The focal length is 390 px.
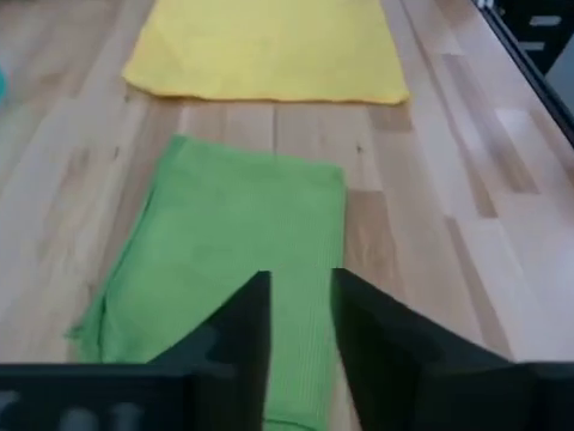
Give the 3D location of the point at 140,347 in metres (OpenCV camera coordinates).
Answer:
(-0.089, 0.080, 0.228)

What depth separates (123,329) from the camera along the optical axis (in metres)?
0.23

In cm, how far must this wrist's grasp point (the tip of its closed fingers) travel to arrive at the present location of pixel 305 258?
16.4

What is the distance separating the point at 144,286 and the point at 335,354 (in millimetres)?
131

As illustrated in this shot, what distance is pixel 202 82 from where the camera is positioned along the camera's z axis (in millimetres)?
399

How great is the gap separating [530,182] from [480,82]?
0.15m

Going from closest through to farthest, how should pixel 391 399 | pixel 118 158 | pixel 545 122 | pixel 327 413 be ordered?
pixel 391 399 < pixel 327 413 < pixel 118 158 < pixel 545 122

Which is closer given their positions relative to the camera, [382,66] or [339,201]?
[339,201]

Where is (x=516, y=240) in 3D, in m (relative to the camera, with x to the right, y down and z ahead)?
(0.170, 0.018, 0.298)

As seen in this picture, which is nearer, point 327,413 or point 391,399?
point 391,399

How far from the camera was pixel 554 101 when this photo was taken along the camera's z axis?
1.335 ft

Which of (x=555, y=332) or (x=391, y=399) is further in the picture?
(x=555, y=332)

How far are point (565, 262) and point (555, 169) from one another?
0.10 m

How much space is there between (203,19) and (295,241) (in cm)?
34.9

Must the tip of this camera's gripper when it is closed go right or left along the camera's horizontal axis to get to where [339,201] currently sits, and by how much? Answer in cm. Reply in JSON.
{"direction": "right", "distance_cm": 3.7}

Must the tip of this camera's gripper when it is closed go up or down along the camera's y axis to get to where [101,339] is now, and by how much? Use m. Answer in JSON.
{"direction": "down", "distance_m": 0.056}

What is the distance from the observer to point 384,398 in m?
0.07

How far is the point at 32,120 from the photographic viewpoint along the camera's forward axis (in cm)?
35.2

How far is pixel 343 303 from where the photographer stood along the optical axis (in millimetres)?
91

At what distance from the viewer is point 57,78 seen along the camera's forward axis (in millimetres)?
394

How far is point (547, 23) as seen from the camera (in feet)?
2.16

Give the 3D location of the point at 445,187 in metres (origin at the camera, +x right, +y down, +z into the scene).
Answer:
(0.130, -0.023, 0.328)

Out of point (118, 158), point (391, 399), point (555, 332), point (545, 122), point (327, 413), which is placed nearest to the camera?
point (391, 399)

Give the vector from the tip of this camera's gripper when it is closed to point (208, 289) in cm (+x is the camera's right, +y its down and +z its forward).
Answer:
(-5.5, 2.9, 14.4)

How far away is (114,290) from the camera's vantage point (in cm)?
24.9

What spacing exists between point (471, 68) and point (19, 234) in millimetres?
473

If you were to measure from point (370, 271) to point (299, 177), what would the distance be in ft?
0.32
